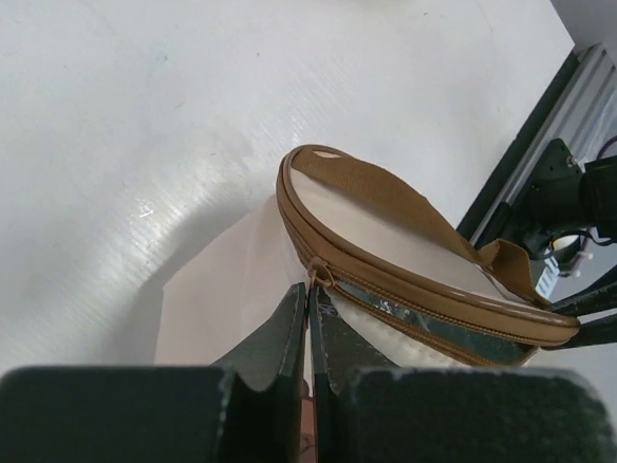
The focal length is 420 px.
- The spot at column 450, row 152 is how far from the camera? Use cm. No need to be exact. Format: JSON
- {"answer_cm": 45}
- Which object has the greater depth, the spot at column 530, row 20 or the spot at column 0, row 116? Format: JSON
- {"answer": "spot at column 530, row 20"}
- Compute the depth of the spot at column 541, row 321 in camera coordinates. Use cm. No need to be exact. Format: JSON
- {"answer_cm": 15}
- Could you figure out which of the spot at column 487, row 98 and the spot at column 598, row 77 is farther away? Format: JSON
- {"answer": "spot at column 598, row 77"}
